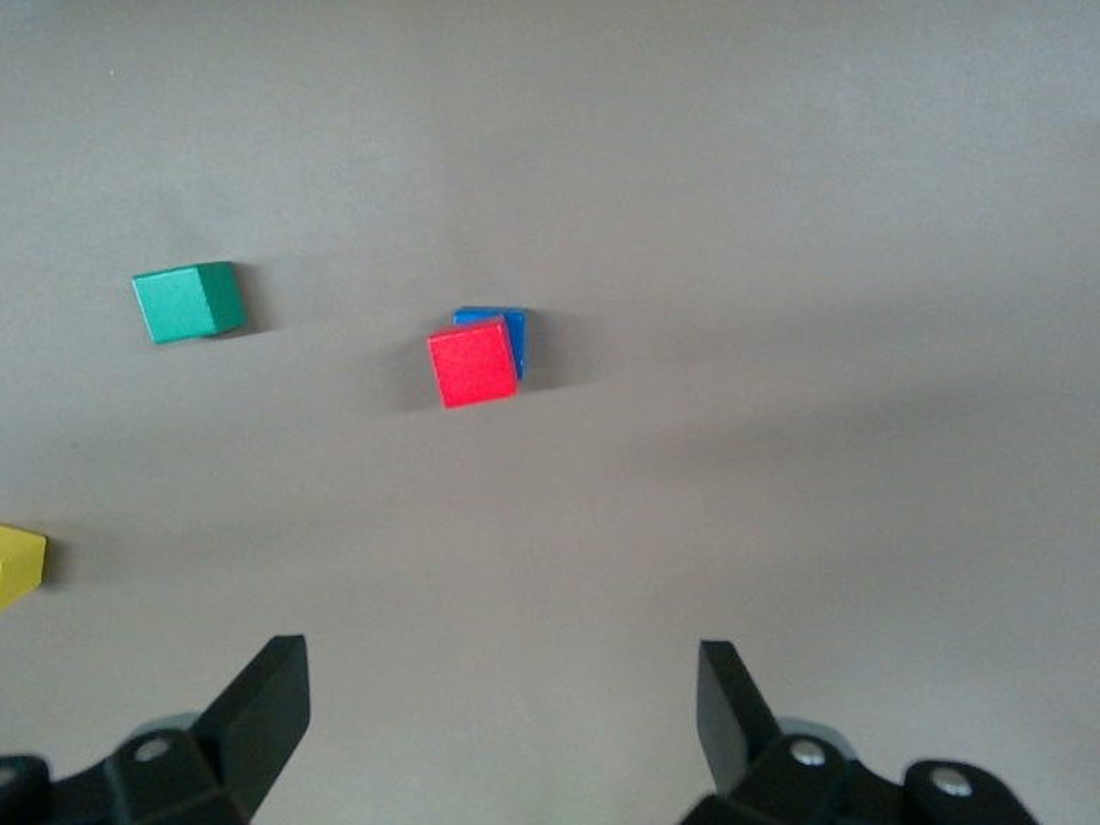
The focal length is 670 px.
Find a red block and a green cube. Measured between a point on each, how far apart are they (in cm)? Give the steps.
Red block: pixel (471, 353), depth ≈ 43.0 cm
Green cube: pixel (189, 301), depth ≈ 46.8 cm
Offset in the image plane ≈ 20.9 cm
Depth offset = 46.8 − 43.0 = 3.8 cm
Straight-line distance = √(offset in the image plane² + depth offset²) = √(20.9² + 3.8²) = 21.2 cm
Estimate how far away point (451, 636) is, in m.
0.589
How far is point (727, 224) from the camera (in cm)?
50.2
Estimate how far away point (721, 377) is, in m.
0.532
